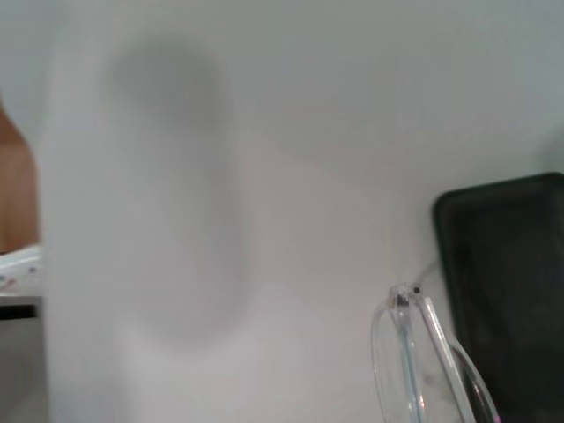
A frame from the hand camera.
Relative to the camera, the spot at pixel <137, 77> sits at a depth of 30.7cm.
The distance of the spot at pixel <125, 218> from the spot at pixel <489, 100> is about 20.4cm.
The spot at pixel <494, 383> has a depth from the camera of 25.0cm.
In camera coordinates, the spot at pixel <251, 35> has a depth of 30.2cm.
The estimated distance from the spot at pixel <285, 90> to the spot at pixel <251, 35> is 3.9cm.
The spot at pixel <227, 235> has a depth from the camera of 28.5cm.
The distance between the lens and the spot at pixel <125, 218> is 29.5cm.
